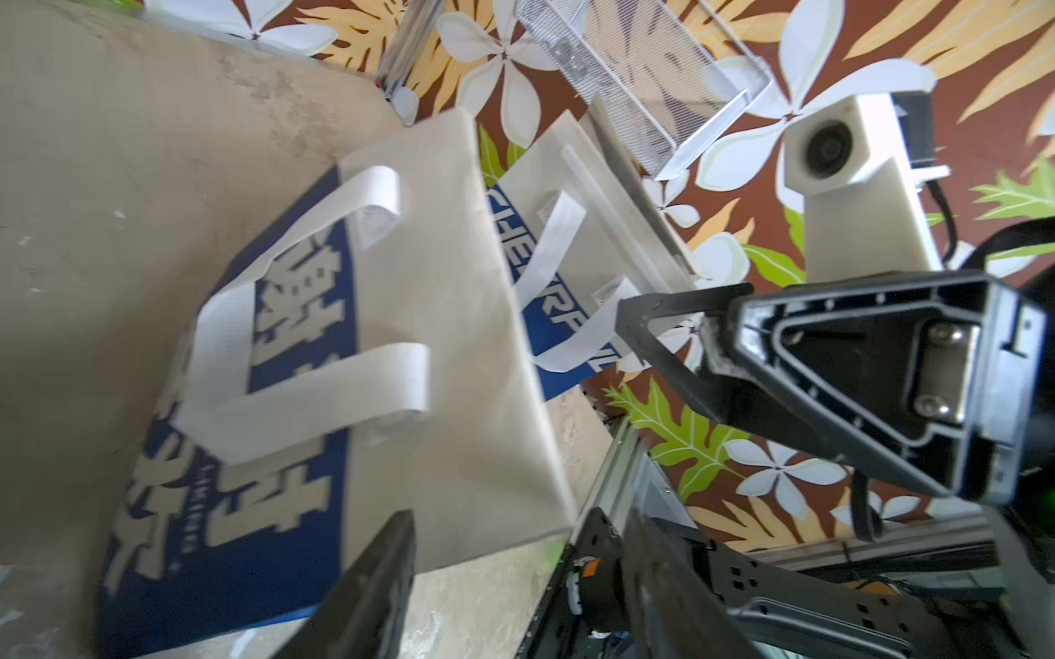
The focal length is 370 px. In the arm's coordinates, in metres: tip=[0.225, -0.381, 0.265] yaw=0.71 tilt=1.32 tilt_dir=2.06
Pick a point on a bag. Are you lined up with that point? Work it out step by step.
Bag: at (360, 325)
Where the gripper would land if lowered vertically: (505, 539)
Gap right in the picture: about -0.048 m
Gap up in the picture: about 0.069 m
Picture right, in the arm's axes = (cos(yaw), sin(yaw)) = (cos(0.71), sin(0.71)) = (0.758, 0.652)
Picture up, in the arm's axes = (-sin(yaw), cos(yaw)) = (-0.652, 0.758)
Move = gap right * picture right + gap up * picture up = -0.048 * (0.758, 0.652) + 0.069 * (-0.652, 0.758) = (-0.081, 0.021) m
Goal = tip + move = (0.225, -0.381) + (-0.081, 0.021) = (0.144, -0.360) m
Length of the move = sqrt((-0.081)^2 + 0.021^2) = 0.084 m
Lined up (within 0.02 m)? 0.084 >= 0.02, so no
